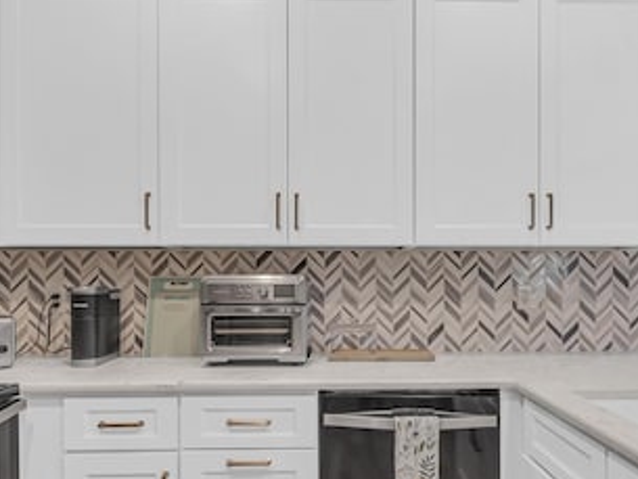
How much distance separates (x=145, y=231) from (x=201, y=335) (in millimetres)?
417

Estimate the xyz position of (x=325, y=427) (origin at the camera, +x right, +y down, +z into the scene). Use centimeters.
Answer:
(2, 59, 199)

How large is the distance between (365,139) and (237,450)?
1.14 m

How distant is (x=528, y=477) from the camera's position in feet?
6.09

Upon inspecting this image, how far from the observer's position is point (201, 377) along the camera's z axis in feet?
6.81

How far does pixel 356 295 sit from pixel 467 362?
0.54 m

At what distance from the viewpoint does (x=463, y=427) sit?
1971mm

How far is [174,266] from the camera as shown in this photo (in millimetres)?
2619

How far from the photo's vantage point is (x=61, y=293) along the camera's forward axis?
103 inches

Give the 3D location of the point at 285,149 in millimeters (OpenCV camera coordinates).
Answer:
(-112, -312, 2315)

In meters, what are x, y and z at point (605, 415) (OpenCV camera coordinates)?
(0.65, 0.40, 1.42)

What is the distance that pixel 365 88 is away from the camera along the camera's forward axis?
232cm

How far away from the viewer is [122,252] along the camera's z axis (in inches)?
103

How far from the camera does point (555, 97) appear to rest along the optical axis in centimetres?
232

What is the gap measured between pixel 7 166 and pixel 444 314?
171 centimetres

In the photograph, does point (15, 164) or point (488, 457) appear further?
point (15, 164)

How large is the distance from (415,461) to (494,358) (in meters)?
0.66

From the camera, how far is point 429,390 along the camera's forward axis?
1989 millimetres

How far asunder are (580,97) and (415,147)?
2.06ft

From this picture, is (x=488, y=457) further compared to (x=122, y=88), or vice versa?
(x=122, y=88)

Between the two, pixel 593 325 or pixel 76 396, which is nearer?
pixel 76 396
